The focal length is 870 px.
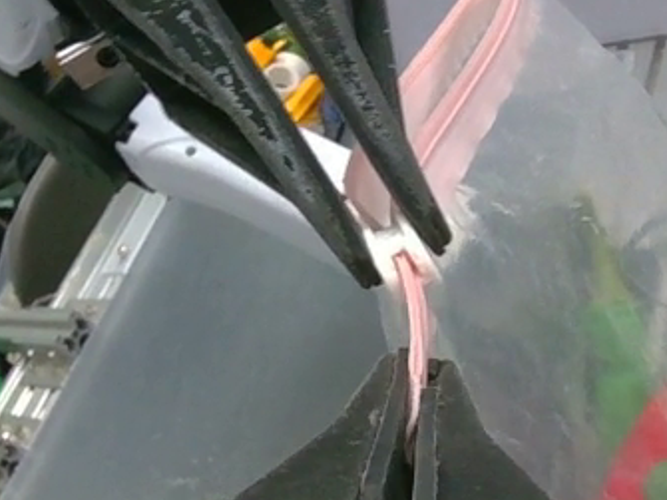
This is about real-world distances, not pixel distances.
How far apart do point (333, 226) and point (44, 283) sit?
0.902 m

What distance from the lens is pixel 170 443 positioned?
645mm

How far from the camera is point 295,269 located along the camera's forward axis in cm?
68.5

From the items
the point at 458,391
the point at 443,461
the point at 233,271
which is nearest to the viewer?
the point at 443,461

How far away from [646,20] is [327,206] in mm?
540

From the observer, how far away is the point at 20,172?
243.3 centimetres

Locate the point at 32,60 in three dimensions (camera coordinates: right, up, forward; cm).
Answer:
(-15.1, 9.6, 46.7)

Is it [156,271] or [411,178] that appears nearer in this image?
[411,178]

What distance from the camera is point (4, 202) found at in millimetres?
2402

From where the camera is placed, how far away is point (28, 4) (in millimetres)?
423

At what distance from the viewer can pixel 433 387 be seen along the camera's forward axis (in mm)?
126

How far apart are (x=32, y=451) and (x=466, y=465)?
0.690 metres

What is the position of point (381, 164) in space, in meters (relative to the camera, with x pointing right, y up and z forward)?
(0.009, 0.015, 0.152)

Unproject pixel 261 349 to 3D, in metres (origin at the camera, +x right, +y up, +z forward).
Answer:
(-0.051, -0.074, 0.651)

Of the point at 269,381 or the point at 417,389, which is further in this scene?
the point at 269,381

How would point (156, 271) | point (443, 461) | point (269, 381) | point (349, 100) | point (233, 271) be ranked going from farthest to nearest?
point (156, 271) > point (233, 271) > point (269, 381) > point (349, 100) > point (443, 461)

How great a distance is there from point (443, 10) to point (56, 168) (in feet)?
1.729

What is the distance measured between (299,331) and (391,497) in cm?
55.6

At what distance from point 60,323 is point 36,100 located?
1.151 feet

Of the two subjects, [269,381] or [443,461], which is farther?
[269,381]

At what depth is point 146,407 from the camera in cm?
68.0

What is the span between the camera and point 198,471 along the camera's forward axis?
613mm

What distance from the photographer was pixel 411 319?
149 millimetres
